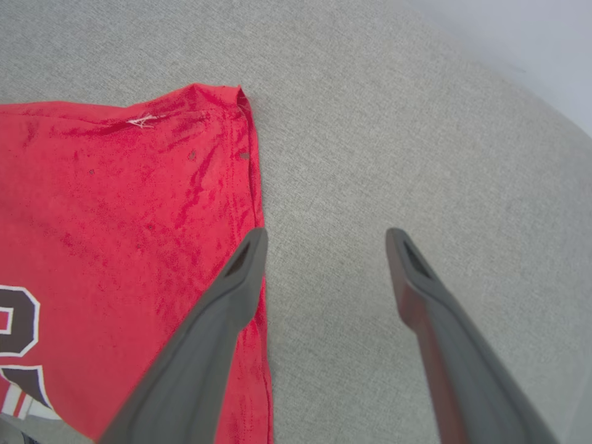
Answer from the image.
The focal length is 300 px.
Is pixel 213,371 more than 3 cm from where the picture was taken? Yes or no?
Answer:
Yes
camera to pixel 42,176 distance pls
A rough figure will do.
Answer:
9 in
